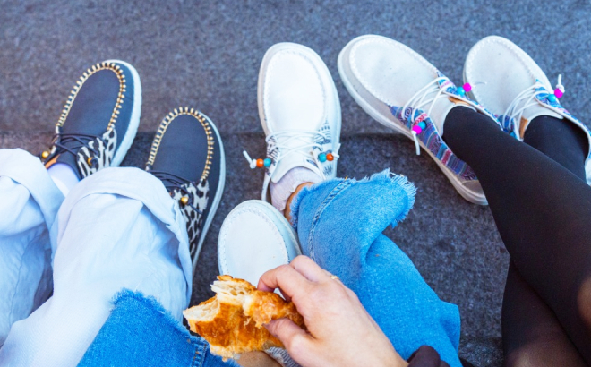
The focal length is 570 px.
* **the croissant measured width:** 6 cm.
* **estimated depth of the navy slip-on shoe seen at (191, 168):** 75 cm.
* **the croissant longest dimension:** 9 cm.
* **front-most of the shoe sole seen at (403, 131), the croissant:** The croissant.
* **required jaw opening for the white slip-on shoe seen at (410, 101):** 11 cm.
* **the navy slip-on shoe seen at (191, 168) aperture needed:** 10 cm.
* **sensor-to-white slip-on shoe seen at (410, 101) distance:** 76 cm.
